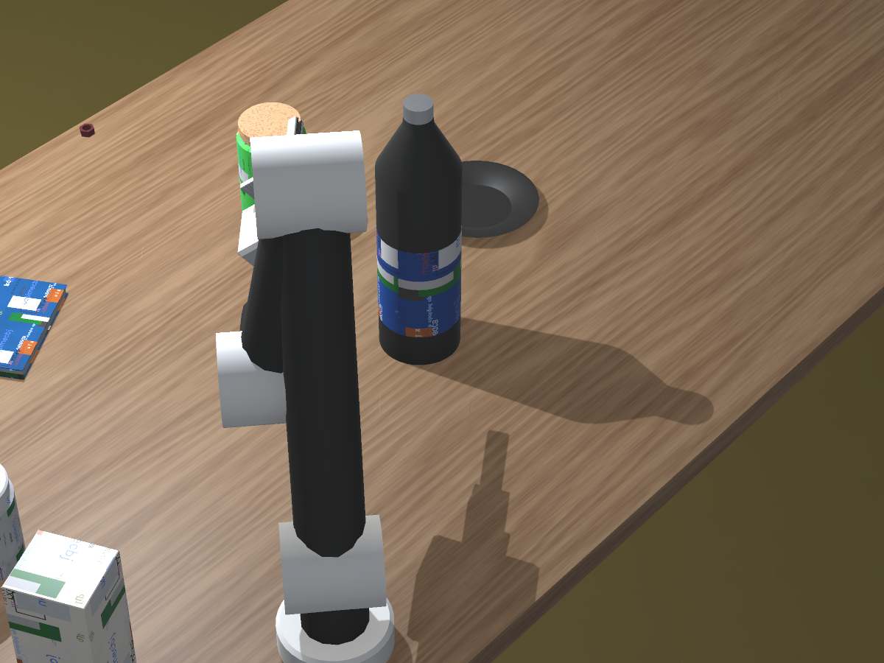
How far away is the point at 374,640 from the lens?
1.880 meters

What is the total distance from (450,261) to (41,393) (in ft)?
1.484

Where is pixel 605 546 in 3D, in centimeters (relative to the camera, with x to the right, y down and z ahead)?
(16.0, 21.0, 202.4)

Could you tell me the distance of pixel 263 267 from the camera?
1.722m

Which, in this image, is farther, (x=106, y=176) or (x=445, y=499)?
(x=106, y=176)

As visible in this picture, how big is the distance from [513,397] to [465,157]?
0.415m

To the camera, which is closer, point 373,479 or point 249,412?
point 249,412

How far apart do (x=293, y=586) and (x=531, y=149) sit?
0.842 metres

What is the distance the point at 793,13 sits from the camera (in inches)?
106.37

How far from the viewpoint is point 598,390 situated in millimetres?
2175

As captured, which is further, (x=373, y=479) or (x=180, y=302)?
(x=180, y=302)

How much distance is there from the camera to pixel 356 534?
181.5cm

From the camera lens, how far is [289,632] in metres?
1.887

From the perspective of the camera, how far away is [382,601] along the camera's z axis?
183.1 centimetres

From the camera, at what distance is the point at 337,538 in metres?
1.804

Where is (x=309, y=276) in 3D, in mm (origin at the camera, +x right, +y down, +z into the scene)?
(-109, -45, 1701)

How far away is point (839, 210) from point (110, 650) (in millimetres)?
1054
